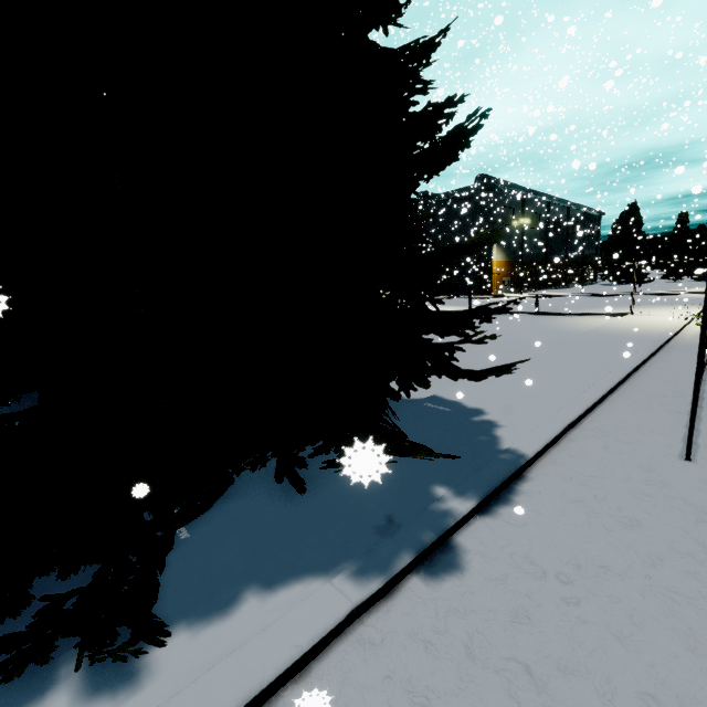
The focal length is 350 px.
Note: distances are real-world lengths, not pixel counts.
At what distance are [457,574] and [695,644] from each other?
1.69 m

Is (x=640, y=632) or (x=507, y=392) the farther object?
(x=507, y=392)

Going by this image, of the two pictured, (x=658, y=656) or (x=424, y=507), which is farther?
(x=424, y=507)

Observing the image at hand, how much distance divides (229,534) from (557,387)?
24.9 feet

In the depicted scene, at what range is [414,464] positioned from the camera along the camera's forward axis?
16.8 ft

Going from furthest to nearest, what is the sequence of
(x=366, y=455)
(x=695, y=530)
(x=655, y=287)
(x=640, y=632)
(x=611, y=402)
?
(x=655, y=287) > (x=611, y=402) > (x=695, y=530) > (x=640, y=632) > (x=366, y=455)

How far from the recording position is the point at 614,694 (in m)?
2.33

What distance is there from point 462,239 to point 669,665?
56.6 meters

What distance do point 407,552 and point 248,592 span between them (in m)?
1.49

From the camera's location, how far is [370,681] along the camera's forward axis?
2498mm

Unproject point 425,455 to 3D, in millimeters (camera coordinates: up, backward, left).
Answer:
(-933, -3227, -660)

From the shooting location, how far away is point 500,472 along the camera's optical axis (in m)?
4.71

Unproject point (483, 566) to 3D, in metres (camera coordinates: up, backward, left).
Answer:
(-2.06, -3.42, -1.26)

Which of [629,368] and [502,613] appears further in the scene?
[629,368]

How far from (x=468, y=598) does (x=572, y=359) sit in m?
9.74

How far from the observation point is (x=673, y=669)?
2441 mm

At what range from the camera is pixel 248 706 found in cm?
231

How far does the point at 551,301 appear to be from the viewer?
3775 cm

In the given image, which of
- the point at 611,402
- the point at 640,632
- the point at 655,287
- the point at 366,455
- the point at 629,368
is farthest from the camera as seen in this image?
the point at 655,287

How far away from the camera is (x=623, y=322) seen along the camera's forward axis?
17719mm

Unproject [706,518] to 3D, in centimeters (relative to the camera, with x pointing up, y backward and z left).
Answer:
(-181, -388, -388)

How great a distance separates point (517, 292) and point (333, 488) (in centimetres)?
6043

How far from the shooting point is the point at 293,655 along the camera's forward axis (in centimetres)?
253
